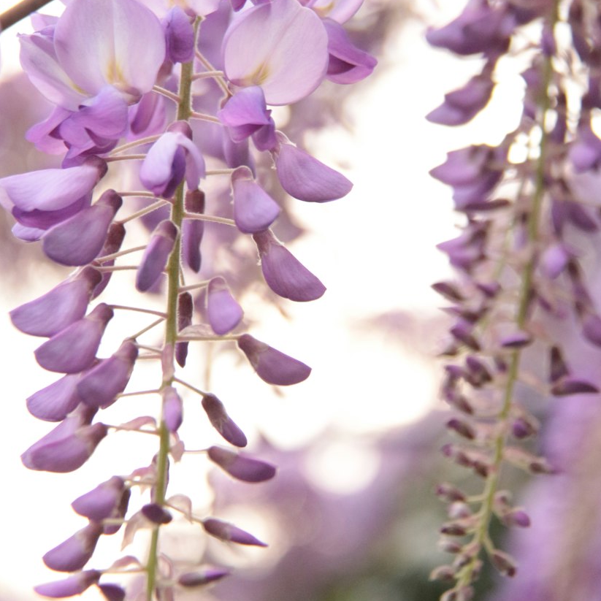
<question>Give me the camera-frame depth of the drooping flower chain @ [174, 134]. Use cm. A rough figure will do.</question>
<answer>I'd say 27 cm.</answer>
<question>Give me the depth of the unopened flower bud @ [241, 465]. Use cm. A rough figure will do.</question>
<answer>I'd say 28 cm.</answer>
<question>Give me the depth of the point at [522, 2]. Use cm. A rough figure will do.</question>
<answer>I'd say 39 cm.</answer>
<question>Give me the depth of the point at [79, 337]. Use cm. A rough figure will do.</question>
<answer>I'd say 28 cm.</answer>
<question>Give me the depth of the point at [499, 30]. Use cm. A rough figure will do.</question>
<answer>I'd say 39 cm.</answer>
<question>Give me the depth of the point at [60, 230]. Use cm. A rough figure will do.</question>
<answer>I'd say 27 cm.</answer>
